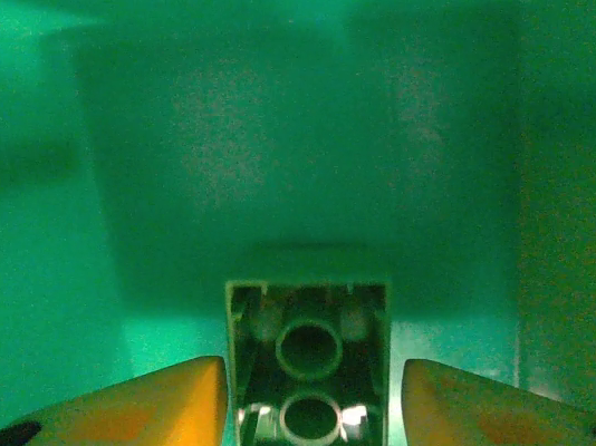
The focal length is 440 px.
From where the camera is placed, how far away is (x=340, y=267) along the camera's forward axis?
0.087 metres

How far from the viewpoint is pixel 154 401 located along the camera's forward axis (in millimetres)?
70

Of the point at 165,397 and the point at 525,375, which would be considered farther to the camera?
the point at 525,375

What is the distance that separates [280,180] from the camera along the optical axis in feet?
0.319

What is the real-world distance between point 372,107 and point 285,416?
66 millimetres

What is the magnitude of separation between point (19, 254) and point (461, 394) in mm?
82

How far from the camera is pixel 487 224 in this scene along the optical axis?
0.096 metres

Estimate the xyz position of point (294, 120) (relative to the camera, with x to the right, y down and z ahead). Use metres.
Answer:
(-0.001, -0.022, 0.094)

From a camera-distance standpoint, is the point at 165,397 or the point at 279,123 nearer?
the point at 165,397

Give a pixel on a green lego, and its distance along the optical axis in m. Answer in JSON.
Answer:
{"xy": [307, 340], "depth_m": 0.088}

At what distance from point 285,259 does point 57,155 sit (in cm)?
5.1

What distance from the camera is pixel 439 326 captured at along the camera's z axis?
103 mm

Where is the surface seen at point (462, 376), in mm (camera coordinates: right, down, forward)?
(30, 28, 78)

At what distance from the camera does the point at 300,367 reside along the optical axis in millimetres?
83

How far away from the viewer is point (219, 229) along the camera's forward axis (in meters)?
0.100

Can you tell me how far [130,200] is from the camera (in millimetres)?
100
